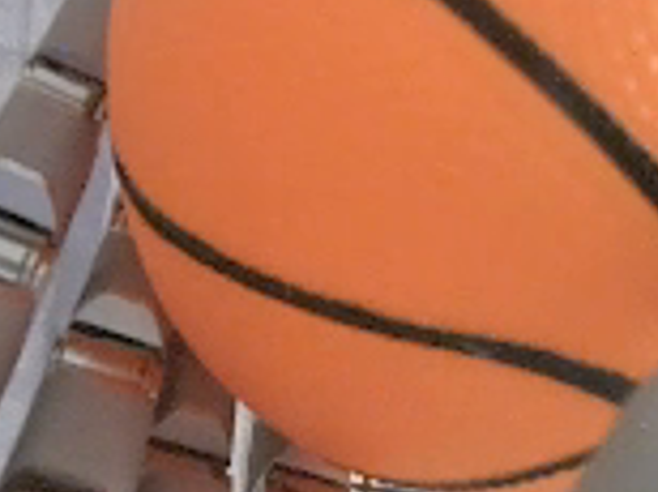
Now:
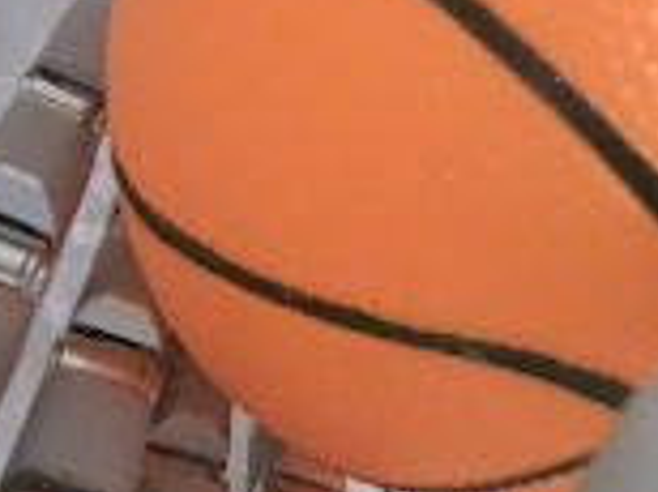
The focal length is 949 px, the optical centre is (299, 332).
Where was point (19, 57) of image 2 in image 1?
out of view
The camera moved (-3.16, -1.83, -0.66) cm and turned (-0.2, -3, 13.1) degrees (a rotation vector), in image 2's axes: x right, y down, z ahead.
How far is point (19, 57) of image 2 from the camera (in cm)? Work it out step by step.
In image 1: out of view, so can't triangulate
Estimated depth ≈ 57.5 cm
